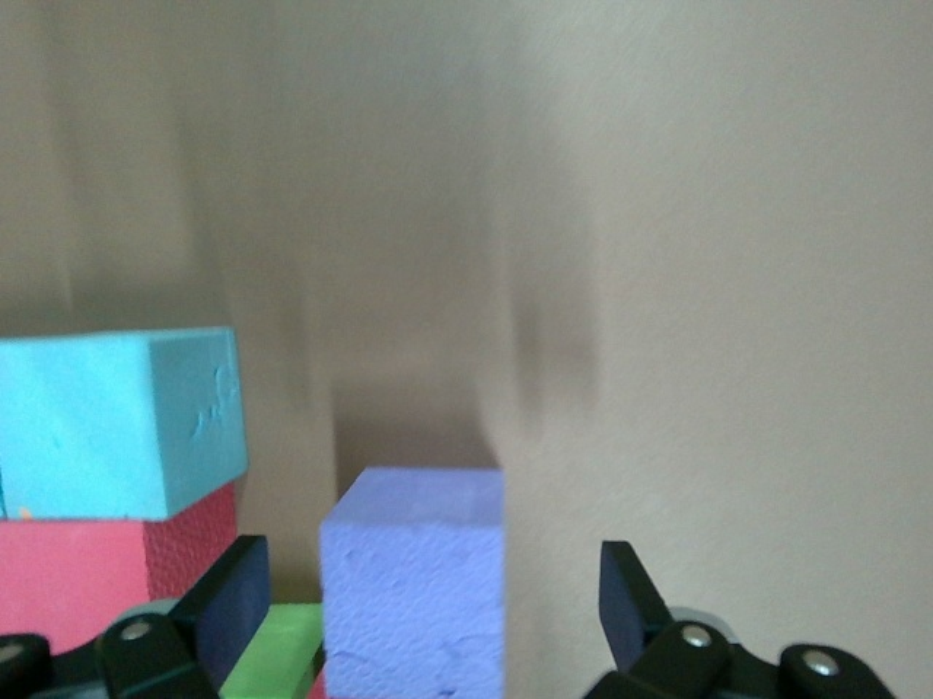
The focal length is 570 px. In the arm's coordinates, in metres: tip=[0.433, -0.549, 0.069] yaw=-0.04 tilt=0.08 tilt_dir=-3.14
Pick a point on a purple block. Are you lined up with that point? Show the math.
Purple block: at (416, 584)
Going straight down, the gripper lands at: (441, 551)
Gap right in the picture ≈ -0.009 m
Gap up in the picture ≈ -0.011 m
Picture right, in the arm's axes = (cos(yaw), sin(yaw)) = (cos(-0.04), sin(-0.04)) = (0.999, -0.040)
Picture up, in the arm's axes = (-sin(yaw), cos(yaw)) = (0.040, 0.999)
Move = gap right × picture right + gap up × picture up = -0.009 × (0.999, -0.040) + (-0.011) × (0.040, 0.999) = (-0.009, -0.011) m
Goal = tip + move = (0.433, -0.549) + (-0.009, -0.011) = (0.424, -0.560) m
Length of the move = √((-0.009)² + (-0.011)²) = 0.014 m
Lined up (within 0.02 m)? 0.014 < 0.02, so yes
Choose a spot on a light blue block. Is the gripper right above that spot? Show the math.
Light blue block: at (118, 423)
Going straight down, the gripper lands at: (441, 551)
Gap right in the picture ≈ -0.105 m
Gap up in the picture ≈ 0.040 m
Picture right, in the arm's axes = (cos(yaw), sin(yaw)) = (cos(-0.04), sin(-0.04)) = (0.999, -0.040)
Picture up, in the arm's axes = (-sin(yaw), cos(yaw)) = (0.040, 0.999)
Move = gap right × picture right + gap up × picture up = -0.105 × (0.999, -0.040) + 0.040 × (0.040, 0.999) = (-0.103, 0.044) m
Goal = tip + move = (0.433, -0.549) + (-0.103, 0.044) = (0.330, -0.505) m
Length of the move = √((-0.103)² + 0.044²) = 0.112 m
Lined up (within 0.02 m)? 0.112 ≥ 0.02, so no
